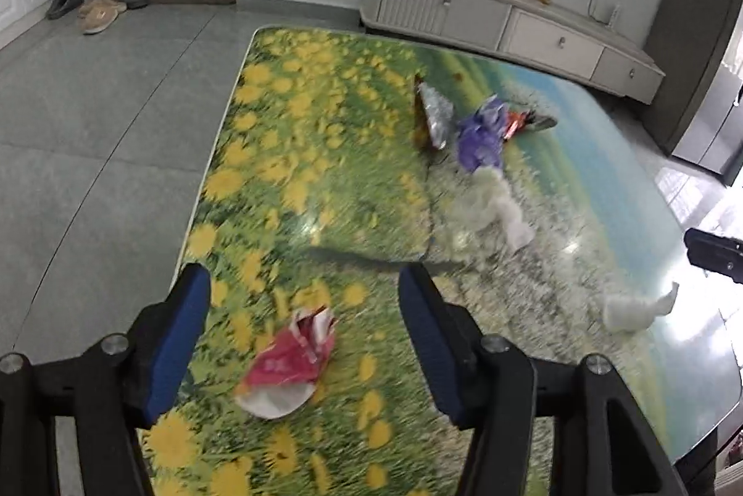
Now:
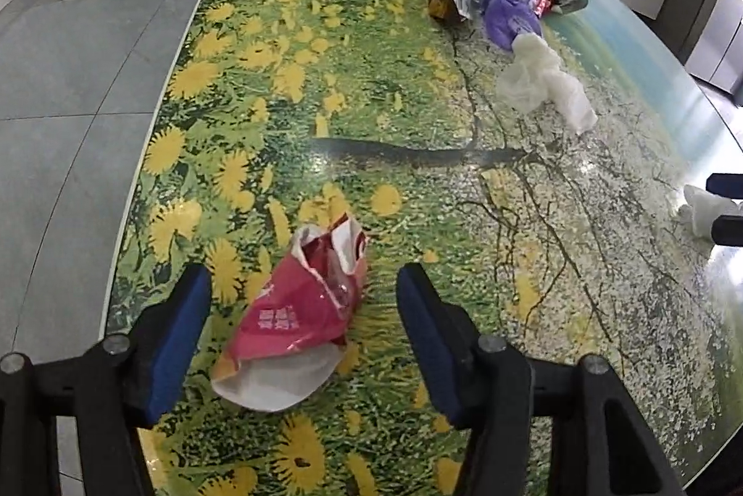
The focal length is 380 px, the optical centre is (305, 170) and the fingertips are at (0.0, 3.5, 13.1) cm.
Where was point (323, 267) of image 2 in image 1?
[307, 335]
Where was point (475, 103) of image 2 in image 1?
[434, 223]
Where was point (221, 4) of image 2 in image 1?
[246, 112]
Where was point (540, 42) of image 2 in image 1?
[495, 175]
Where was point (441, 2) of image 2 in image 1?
[423, 131]
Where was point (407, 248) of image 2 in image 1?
[363, 329]
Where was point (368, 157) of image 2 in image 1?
[346, 262]
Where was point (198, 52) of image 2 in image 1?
[227, 159]
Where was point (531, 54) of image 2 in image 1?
[486, 184]
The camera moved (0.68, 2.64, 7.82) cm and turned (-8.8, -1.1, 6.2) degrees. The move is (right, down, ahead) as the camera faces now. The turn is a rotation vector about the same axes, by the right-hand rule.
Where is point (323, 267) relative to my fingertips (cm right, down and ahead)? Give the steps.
In image 1: (307, 335)
Lens distortion: small
Without the rotation = (307, 335) rotated by (8.8, 1.1, -6.2) degrees = (328, 268)
Parallax in x = 328 − 323 = 5 px, too small to triangulate
Estimated depth ≈ 11.2 cm
Right of the camera = (x − centre x) × depth / focal length = (323 − 305) × 11.2 / 380 = 0.5 cm
Down from the camera = (y − centre y) × depth / focal length = (267 − 170) × 11.2 / 380 = 2.9 cm
From the fingertips = (right, down, depth) − fingertips = (0.5, 2.9, 11.2) − (0.0, 3.5, 13.1) = (0.5, -0.6, -1.9) cm
If I closed now, would that point be between the fingertips? maybe
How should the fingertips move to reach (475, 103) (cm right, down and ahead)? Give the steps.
In image 1: (434, 223)
Lens distortion: too large to triangulate
Estimated depth ≈ 20.9 cm
Right of the camera ≈ 10.2 cm
Down from the camera ≈ -4.0 cm
From the fingertips = (right, down, depth) − fingertips = (10.2, -4.0, 20.9) − (0.0, 3.5, 13.1) = (10.2, -7.5, 7.8) cm
If I closed now, would that point be between the fingertips? no
